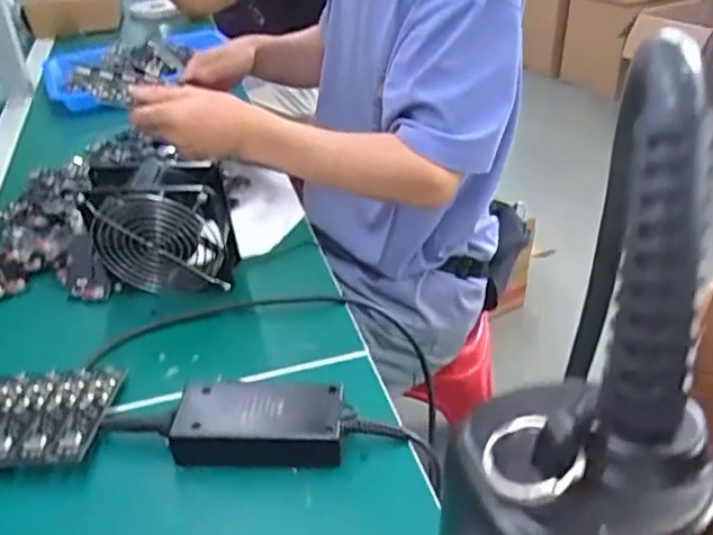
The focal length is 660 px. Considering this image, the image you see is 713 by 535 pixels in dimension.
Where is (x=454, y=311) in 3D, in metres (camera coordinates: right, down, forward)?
(0.133, 0.060, 0.892)

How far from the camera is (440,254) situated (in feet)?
2.789

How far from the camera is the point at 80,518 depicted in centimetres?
42.7

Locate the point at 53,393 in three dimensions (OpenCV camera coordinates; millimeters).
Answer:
(-230, 96, 502)

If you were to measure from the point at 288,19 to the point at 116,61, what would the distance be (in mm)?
571

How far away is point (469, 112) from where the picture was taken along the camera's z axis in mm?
684

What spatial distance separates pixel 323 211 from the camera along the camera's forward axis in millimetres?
928

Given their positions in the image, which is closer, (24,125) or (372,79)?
(372,79)

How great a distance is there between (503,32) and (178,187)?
358 millimetres

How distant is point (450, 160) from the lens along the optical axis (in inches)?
28.09

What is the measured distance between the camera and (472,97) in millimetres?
681

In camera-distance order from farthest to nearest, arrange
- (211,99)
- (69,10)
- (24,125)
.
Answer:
1. (69,10)
2. (24,125)
3. (211,99)

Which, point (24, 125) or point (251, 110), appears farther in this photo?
point (24, 125)

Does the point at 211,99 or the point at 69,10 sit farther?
the point at 69,10

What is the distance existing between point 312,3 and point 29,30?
62.5 centimetres

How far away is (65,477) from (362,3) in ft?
1.968

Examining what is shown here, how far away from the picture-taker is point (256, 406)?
1.506 ft

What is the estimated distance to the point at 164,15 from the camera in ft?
5.170

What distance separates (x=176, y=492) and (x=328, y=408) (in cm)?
11.4

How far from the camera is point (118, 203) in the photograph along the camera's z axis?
22.05 inches

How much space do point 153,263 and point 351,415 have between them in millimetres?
258

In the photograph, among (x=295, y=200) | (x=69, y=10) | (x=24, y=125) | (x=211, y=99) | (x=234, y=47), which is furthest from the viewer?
(x=69, y=10)

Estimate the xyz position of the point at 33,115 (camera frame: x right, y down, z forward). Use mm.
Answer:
(-535, -252, 1093)
